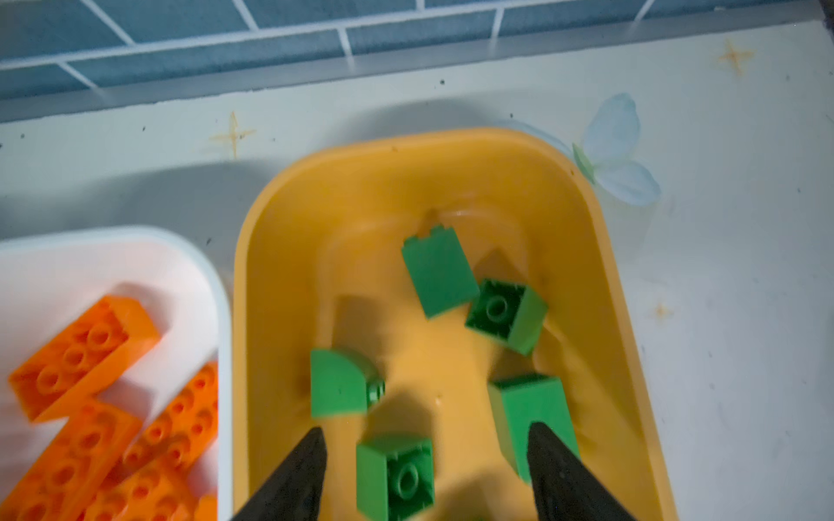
Which way must the orange oblong plastic brick at (85, 359) move to reach the green brick at (444, 281), left or right? Return JSON.
Answer:
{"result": "right"}
Taking the orange oblong plastic brick at (85, 359) as reference, does the yellow tub at (322, 283) lie to the right or left of it in the picture? Return JSON.
Answer:
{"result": "right"}
I'm curious, is the green brick at (444, 281) wider than 5cm? Return JSON.
Answer:
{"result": false}
